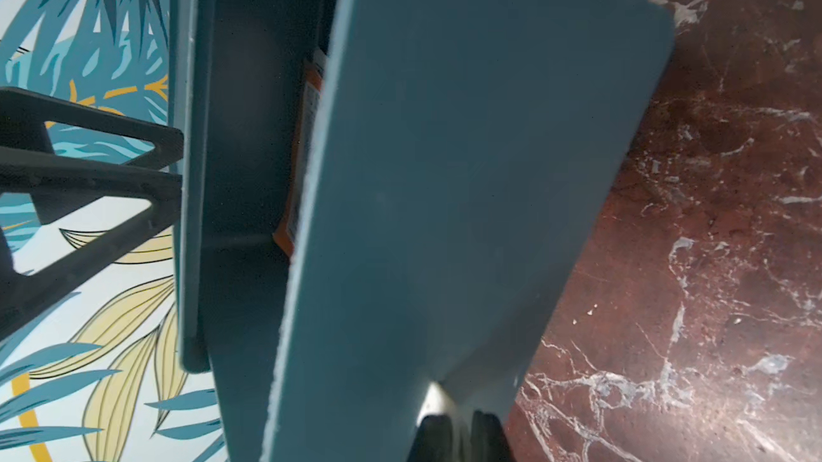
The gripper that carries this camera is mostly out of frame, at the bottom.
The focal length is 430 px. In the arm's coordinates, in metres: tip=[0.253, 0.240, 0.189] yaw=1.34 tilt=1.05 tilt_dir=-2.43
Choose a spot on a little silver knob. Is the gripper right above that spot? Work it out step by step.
Little silver knob: pixel (437, 401)
Spot straight below the gripper: (777, 329)
Error right in the image ~ -0.005 m
Error up in the image ~ 0.006 m (measured in the arm's xy plane; from this camera angle, the point appears below the landing spot)
Image right, in the arm's axes = (cos(yaw), sin(yaw)) = (cos(1.34), sin(1.34)) = (0.229, 0.973)
Image up, in the arm's axes = (-sin(yaw), cos(yaw)) = (-0.973, 0.229)
Move = error right * image right + error up * image up = -0.005 * (0.229, 0.973) + 0.006 * (-0.973, 0.229) = (-0.007, -0.003) m
Target = tip + move = (0.253, 0.240) + (-0.007, -0.003) = (0.246, 0.237) m
Distance to move = sqrt((-0.007)**2 + (-0.003)**2) = 0.008 m
Lined up (within 0.02 m)? 0.008 < 0.02, so yes
